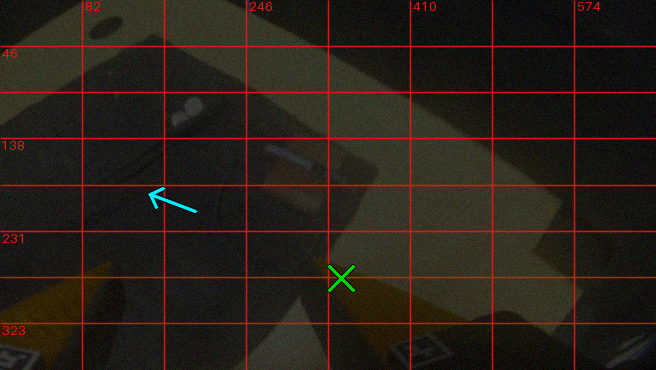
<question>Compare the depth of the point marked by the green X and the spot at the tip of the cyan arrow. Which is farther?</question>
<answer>spot at the tip of the cyan arrow</answer>
